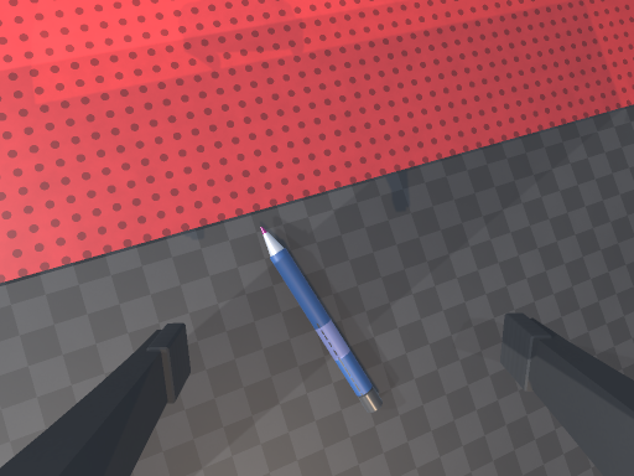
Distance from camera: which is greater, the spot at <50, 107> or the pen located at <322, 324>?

The spot at <50, 107>

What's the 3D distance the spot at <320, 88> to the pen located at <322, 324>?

Roughly 85.4 centimetres

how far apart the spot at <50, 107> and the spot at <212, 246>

Roughly 85.4 centimetres

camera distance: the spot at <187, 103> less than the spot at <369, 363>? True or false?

False

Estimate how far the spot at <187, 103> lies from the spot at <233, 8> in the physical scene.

Roughly 27.1 centimetres

